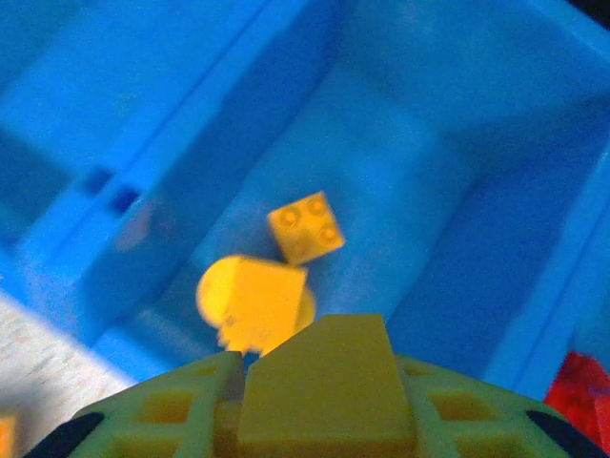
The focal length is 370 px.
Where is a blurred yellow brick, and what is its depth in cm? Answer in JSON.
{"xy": [252, 305], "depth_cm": 16.7}
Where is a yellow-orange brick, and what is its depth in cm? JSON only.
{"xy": [305, 228], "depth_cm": 19.8}
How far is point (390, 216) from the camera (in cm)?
24.9
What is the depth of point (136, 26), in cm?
24.5
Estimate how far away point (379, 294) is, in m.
0.240
